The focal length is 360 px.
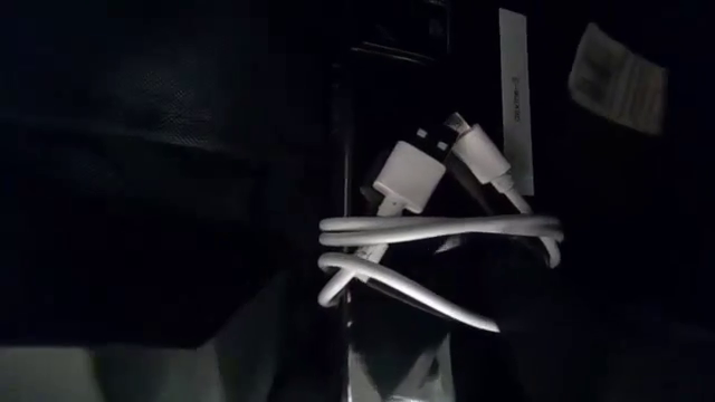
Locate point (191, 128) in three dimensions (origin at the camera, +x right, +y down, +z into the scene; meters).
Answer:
(-0.039, -0.017, 0.085)

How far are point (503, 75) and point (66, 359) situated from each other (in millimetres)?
133

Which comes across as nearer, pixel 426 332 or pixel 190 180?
pixel 190 180

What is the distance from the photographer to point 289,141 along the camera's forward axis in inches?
3.82

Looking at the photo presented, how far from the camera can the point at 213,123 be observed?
0.287 ft

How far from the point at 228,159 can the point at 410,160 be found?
0.05 meters

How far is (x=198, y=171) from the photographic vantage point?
8.6 cm

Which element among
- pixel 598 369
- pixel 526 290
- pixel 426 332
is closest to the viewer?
pixel 598 369

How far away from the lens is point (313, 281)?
0.318ft

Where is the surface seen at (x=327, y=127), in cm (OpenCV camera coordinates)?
(-0.8, -2.1, 10.3)

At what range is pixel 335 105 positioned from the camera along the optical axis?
0.341 feet

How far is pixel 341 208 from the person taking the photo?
0.335ft

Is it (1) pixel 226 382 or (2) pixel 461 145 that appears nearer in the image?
(1) pixel 226 382

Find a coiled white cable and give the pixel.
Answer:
[430,229]

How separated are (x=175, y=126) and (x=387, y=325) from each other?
0.08 meters

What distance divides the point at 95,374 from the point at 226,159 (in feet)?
0.20

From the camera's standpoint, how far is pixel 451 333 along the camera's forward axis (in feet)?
0.36

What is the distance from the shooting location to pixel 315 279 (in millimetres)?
97
